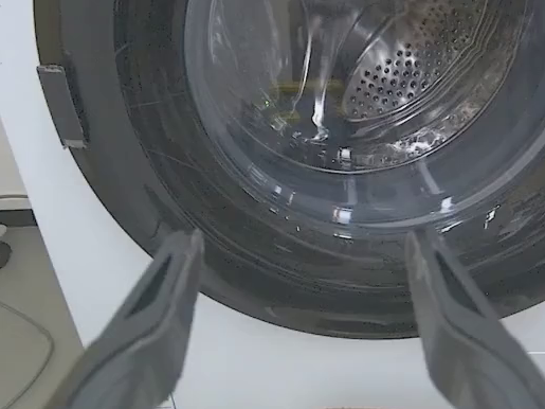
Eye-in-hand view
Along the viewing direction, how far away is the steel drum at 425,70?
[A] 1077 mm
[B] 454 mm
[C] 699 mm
B
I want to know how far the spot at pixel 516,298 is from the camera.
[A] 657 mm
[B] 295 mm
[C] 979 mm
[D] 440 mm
D
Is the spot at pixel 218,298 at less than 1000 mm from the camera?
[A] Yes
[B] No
A
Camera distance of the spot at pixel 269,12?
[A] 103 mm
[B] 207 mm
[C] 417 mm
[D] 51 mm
C
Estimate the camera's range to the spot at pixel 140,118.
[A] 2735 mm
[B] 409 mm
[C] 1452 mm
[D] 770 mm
B
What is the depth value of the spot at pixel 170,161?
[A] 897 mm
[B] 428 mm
B
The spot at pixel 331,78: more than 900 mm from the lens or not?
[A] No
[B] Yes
A
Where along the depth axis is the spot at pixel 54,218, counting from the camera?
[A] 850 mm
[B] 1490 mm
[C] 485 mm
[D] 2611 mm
C
